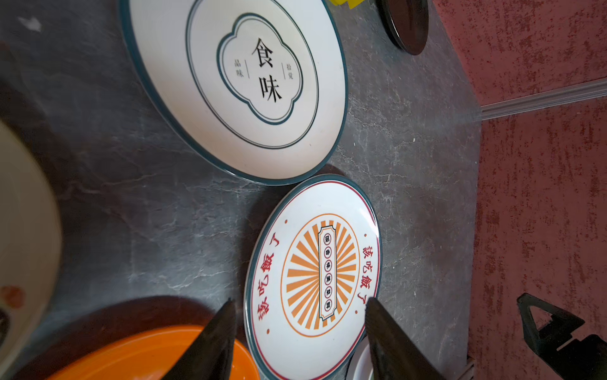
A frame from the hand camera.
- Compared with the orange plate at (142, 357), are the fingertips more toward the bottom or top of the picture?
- Top.
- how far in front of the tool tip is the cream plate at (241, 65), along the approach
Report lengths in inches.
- 4.7 in.
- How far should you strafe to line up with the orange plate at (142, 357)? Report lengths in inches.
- Left 3.3 in.
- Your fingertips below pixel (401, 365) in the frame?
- No.
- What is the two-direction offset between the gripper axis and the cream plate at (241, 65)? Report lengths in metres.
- Left 0.043 m, up 0.093 m.
